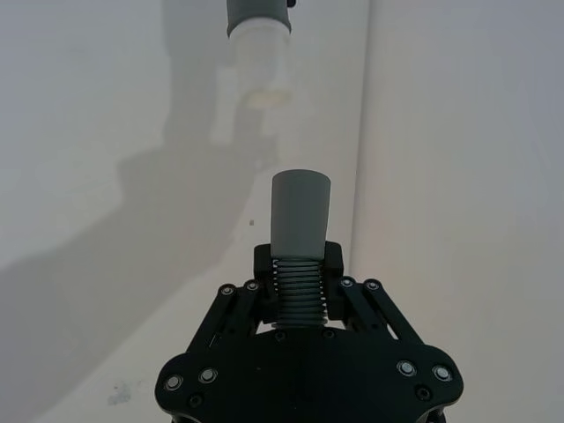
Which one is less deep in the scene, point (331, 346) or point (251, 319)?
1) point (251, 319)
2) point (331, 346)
2)
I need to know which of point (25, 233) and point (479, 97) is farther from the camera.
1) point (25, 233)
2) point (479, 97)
2)
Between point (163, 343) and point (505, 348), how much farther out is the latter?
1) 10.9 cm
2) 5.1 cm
2)
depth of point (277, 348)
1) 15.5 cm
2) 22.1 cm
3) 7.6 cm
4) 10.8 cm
4)
